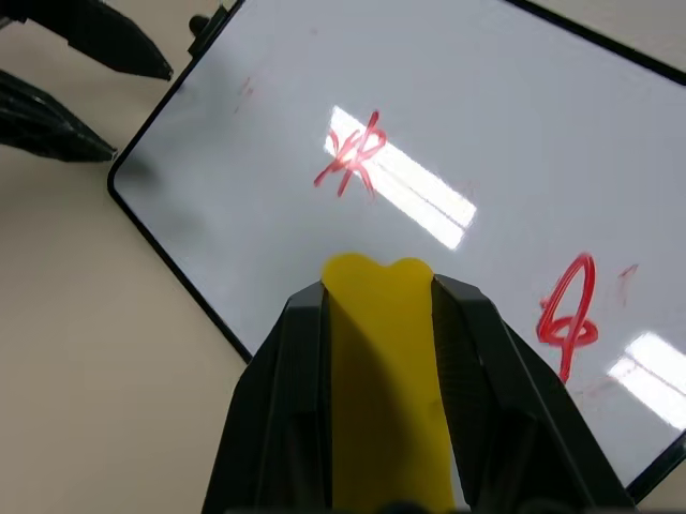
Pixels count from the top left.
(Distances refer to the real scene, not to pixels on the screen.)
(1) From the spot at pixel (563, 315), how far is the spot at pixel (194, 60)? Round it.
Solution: roughly 22 centimeters
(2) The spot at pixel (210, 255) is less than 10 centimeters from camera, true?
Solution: no
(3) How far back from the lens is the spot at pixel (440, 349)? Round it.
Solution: roughly 9 centimeters
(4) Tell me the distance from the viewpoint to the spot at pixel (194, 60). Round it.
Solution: roughly 23 centimeters
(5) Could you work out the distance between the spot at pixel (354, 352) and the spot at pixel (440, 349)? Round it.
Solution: roughly 2 centimeters
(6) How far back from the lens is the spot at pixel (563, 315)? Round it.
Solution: roughly 15 centimeters
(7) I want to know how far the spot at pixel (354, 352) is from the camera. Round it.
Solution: roughly 9 centimeters
